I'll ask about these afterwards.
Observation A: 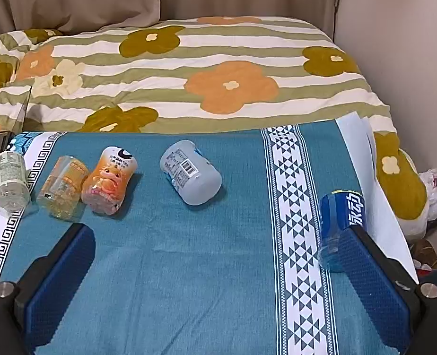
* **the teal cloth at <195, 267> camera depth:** 35.3 cm
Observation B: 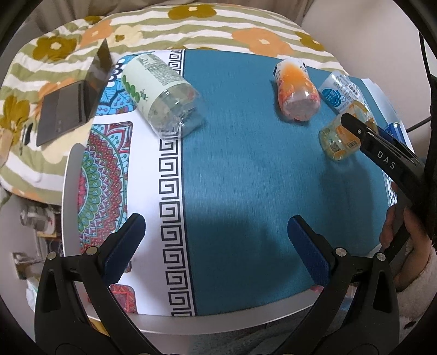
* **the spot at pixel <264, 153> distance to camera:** 20.0 cm
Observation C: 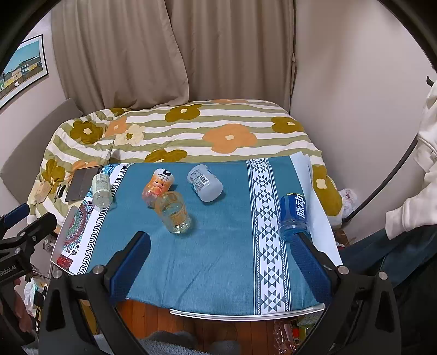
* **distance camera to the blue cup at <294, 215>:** 30.1 cm
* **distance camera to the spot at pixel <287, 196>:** 33.5 cm
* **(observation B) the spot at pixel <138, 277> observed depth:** 13.6 cm
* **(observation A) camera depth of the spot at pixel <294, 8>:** 132.3 cm
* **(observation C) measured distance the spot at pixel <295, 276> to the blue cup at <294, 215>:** 12.5 cm
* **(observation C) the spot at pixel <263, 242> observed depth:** 33.2 cm
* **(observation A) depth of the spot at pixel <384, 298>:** 7.6 cm
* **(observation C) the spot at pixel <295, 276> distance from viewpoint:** 27.4 cm
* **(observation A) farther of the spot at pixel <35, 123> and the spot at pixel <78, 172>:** the spot at pixel <35, 123>
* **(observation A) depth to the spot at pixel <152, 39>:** 107.2 cm
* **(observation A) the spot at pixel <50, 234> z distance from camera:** 38.0 cm
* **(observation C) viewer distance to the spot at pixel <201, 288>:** 27.3 cm
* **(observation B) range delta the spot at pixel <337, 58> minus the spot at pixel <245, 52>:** 18.5 cm
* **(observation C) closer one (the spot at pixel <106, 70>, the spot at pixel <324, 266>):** the spot at pixel <324, 266>
